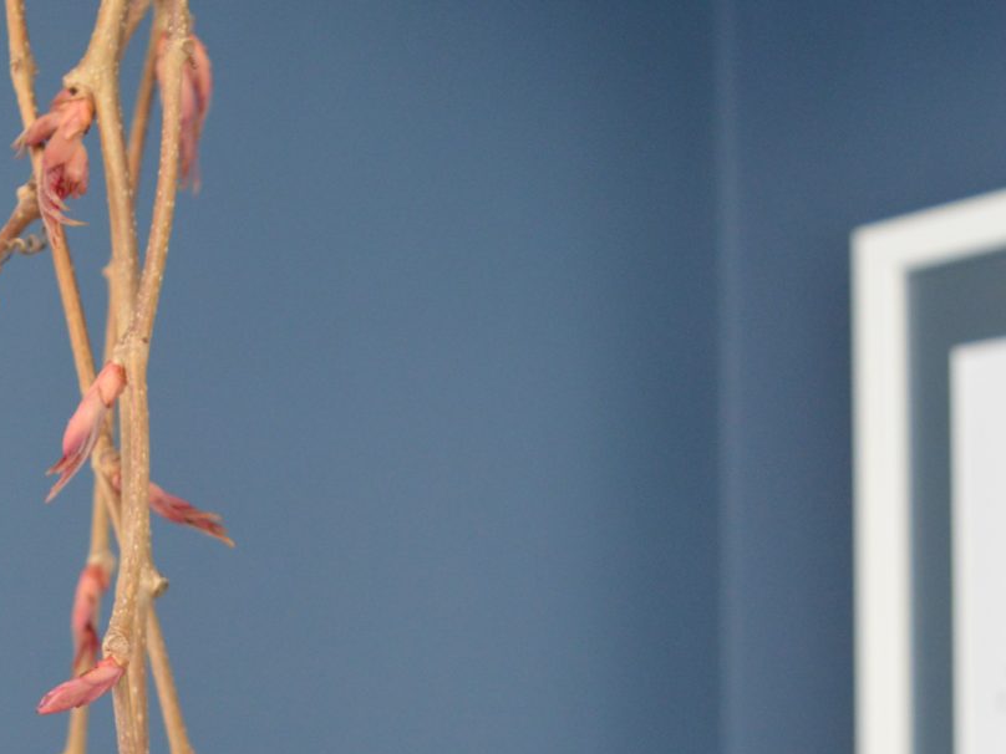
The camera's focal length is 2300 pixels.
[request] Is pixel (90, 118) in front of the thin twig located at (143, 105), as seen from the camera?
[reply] yes
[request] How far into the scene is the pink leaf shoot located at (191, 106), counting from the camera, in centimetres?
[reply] roughly 45.2 cm
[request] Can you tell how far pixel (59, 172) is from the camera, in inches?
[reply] roughly 15.3 in
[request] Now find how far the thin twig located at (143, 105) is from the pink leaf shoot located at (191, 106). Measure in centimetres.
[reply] roughly 6.7 cm
